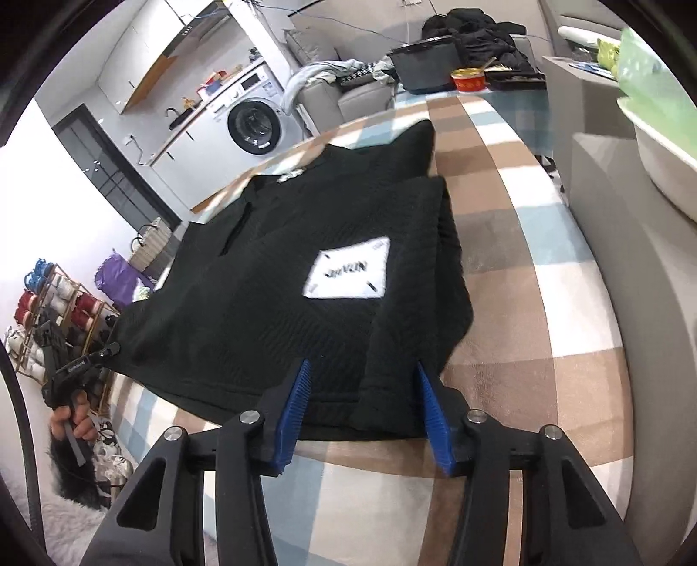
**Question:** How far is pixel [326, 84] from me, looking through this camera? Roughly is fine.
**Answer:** 1.38 m

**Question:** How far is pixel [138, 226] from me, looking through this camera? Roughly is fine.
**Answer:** 2.28 m

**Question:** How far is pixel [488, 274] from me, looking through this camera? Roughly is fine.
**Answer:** 0.17 m

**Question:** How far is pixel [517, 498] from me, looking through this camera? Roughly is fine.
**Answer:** 0.09 m

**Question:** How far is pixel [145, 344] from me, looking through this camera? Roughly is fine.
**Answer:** 0.27 m

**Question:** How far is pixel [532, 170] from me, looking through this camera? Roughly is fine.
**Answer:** 0.21 m

